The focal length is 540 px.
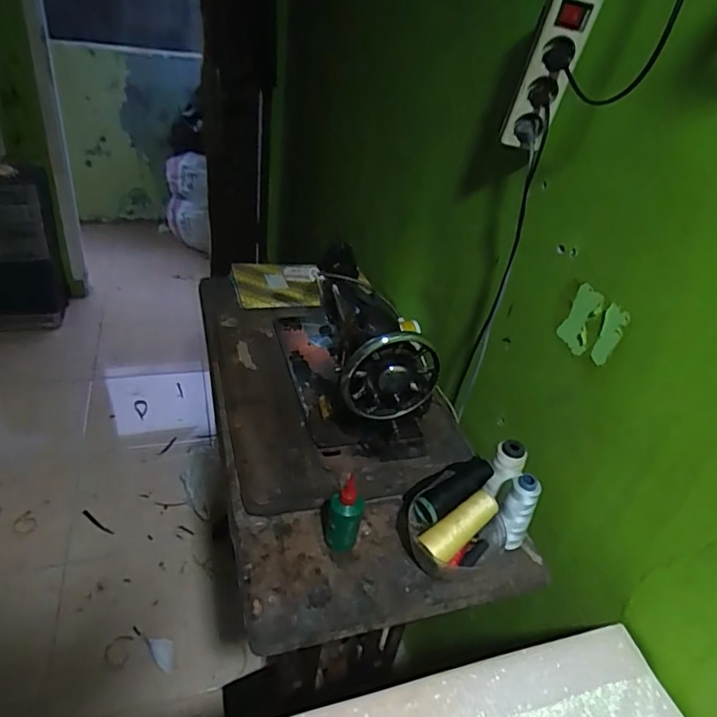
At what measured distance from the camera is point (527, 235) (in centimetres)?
74.4

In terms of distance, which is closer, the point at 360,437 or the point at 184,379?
the point at 360,437

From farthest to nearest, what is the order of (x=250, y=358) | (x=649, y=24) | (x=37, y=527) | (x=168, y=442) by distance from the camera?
(x=168, y=442), (x=37, y=527), (x=250, y=358), (x=649, y=24)

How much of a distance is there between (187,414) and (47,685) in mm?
914

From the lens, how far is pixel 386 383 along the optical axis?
0.720 meters

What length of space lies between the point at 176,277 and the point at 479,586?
8.007ft

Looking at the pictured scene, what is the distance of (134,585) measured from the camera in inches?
54.11

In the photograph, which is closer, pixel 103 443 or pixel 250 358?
pixel 250 358

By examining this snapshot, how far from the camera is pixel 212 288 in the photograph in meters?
1.165

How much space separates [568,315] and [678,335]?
0.530 feet

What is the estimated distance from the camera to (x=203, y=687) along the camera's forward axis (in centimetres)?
120.3

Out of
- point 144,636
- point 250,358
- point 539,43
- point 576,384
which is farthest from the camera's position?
point 144,636

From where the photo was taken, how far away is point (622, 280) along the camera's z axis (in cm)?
61.0

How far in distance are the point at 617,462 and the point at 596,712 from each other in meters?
0.263

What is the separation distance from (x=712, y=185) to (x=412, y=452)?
512 mm

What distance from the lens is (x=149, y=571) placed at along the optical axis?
1.418m

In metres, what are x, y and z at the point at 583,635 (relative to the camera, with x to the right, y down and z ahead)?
(0.261, 0.321, 0.621)

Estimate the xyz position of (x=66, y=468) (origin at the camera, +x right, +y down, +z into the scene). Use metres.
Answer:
(-0.901, 0.340, 1.656)

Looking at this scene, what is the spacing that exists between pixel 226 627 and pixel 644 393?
113.9 cm

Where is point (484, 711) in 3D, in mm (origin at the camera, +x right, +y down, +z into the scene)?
(127, 356, 541)

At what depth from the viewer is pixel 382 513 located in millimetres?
739

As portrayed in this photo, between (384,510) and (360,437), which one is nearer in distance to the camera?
(384,510)

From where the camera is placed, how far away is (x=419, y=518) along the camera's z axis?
678 millimetres
